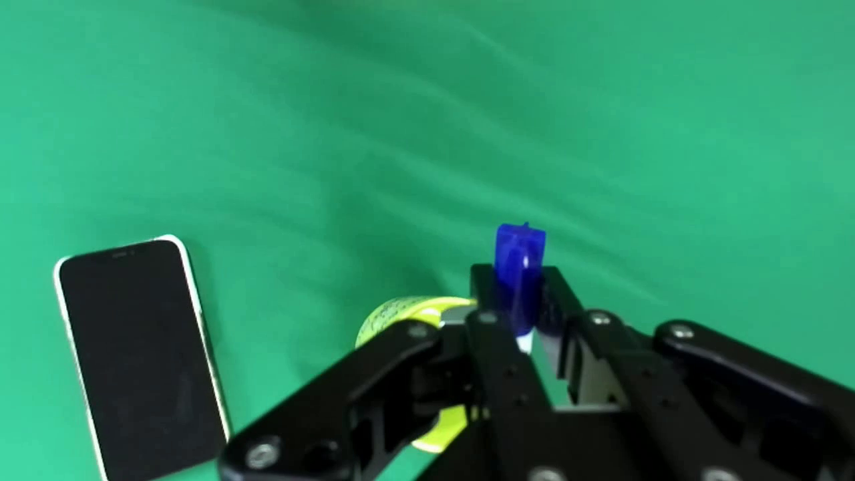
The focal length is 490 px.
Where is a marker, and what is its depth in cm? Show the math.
Location: (520, 267)
Opposite edges: (496, 278), (541, 282)
Apparent span = √((541 - 496)² + (282 - 278)²) = 45 px
Physical span ≈ 1.5 cm
Depth = focal length × physical span / apparent span = 490 × 1.5 / 45 = 16.3 cm
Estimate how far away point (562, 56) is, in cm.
42.5
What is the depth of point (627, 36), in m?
0.446
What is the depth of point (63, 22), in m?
0.319
